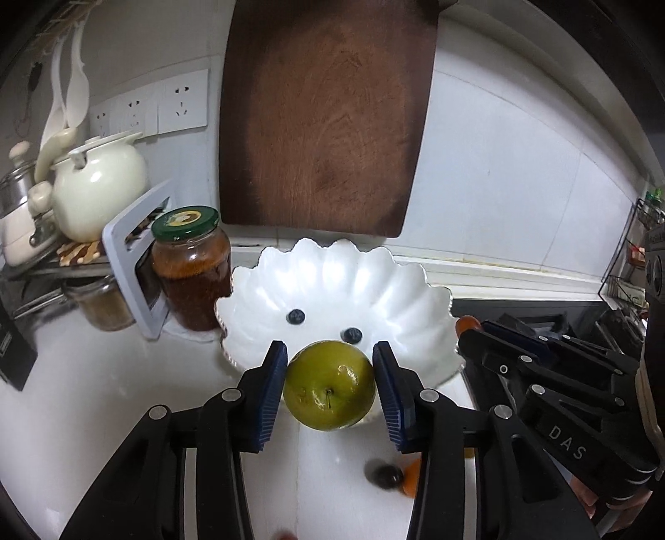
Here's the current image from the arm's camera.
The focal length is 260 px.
- camera range to the hanging wooden board at x=328, y=116 (cm): 26.8
- camera range to the green apple at x=330, y=384 (cm): 10.3
- camera range to point x=412, y=108 (cm): 25.8
- camera range to the white scalloped bowl at x=419, y=290 (cm): 34.7
- camera range to point x=425, y=333 (cm): 31.1
- camera range to point x=398, y=96 (cm): 25.0
